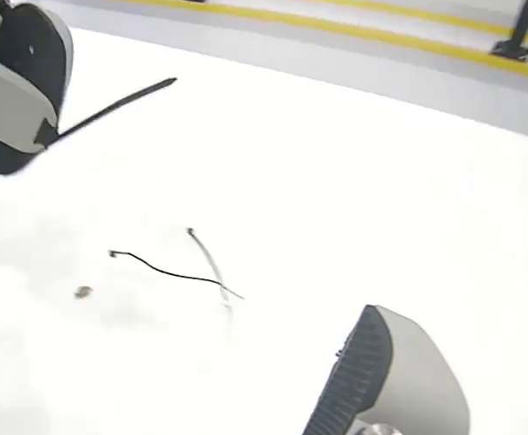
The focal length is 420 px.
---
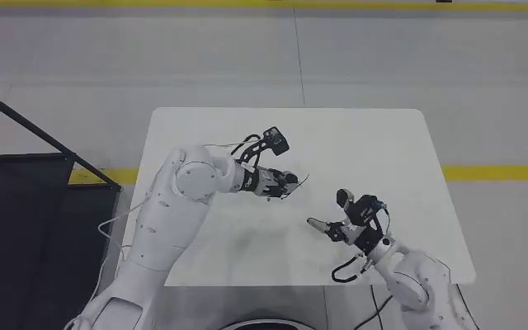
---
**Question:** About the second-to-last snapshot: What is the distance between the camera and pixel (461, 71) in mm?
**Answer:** The camera is separated from pixel (461, 71) by 1729 mm.

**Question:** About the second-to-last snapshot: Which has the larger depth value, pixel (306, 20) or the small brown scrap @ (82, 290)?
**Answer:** Between pixel (306, 20) and the small brown scrap @ (82, 290), the object deeper in the scene is pixel (306, 20).

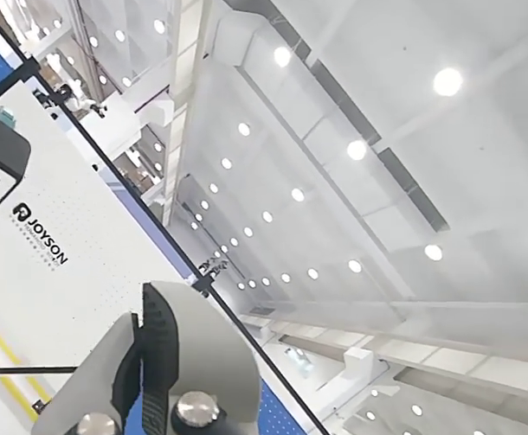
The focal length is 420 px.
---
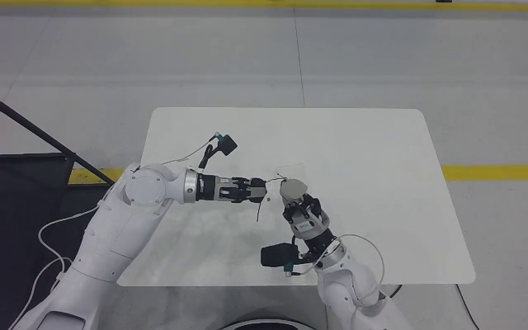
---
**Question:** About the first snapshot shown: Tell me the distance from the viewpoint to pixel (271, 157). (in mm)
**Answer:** In camera coordinates, pixel (271, 157) has a depth of 406 mm.

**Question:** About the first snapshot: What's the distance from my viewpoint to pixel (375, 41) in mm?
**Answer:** The camera sees pixel (375, 41) at a depth of 1835 mm.

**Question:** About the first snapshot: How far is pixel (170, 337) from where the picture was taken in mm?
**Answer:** In camera coordinates, pixel (170, 337) has a depth of 264 mm.

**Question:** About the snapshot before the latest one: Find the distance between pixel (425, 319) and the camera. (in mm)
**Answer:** Pixel (425, 319) appears at a camera distance of 6238 mm.

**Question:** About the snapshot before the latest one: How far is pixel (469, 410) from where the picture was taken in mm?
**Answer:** Pixel (469, 410) appears at a camera distance of 5166 mm.

